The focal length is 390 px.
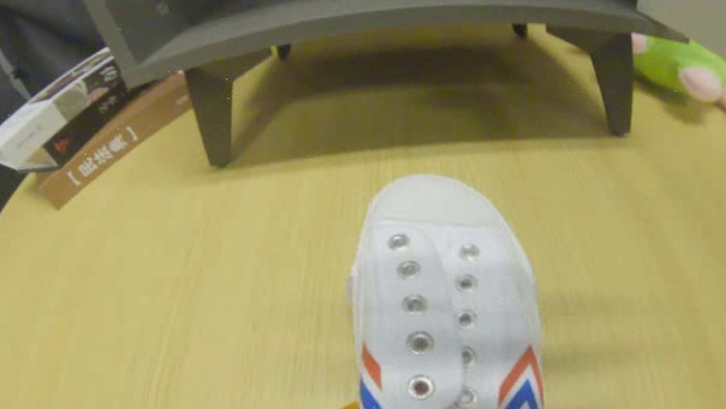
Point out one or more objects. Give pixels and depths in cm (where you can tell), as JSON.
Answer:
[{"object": "worktop", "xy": [128, 332], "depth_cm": 22.2}, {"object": "plush toy", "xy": [686, 70]}]

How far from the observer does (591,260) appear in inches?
8.61

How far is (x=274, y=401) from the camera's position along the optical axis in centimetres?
17.9

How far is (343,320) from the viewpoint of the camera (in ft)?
0.698

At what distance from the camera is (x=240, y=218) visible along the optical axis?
289 millimetres

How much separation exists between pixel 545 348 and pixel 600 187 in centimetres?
16.4

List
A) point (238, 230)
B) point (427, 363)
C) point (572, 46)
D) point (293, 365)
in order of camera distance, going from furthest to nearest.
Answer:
point (572, 46)
point (238, 230)
point (293, 365)
point (427, 363)

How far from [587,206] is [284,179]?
240 mm

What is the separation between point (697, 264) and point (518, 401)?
8.15 inches

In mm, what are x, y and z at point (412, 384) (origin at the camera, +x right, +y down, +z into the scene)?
(18, 74, 126)

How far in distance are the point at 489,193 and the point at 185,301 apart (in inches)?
9.17

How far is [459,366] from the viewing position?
0.129 metres

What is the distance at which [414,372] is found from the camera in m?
0.129

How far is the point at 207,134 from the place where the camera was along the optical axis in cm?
32.2

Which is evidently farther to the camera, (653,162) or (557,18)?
(653,162)

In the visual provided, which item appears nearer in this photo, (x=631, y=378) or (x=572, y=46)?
(x=631, y=378)

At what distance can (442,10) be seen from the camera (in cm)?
20.5

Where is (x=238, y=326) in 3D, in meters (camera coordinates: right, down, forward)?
(-0.077, 0.084, 0.218)
